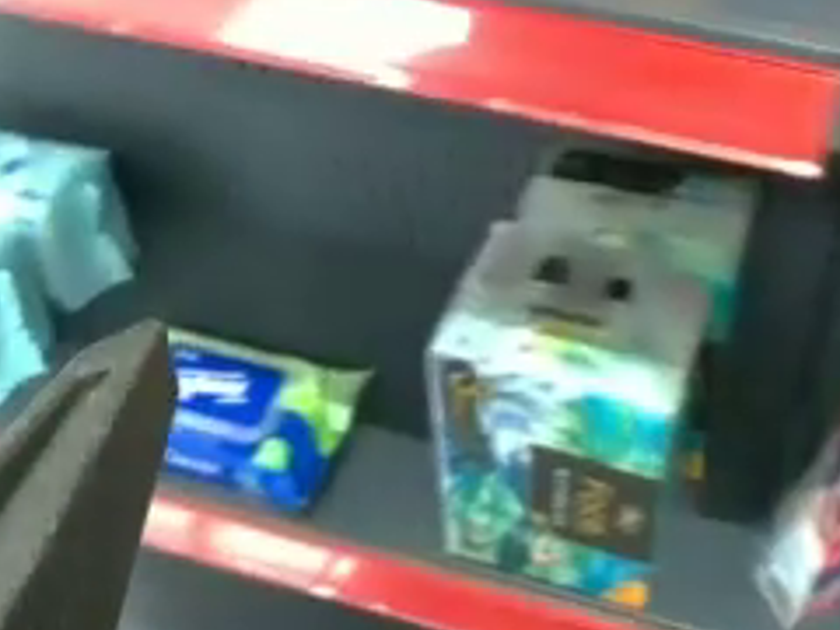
To fit around the teal box @ 568,337, the fingers should spread 0.14 metres.
The true length of the teal box @ 568,337, not its pixel size, is 0.21 metres.
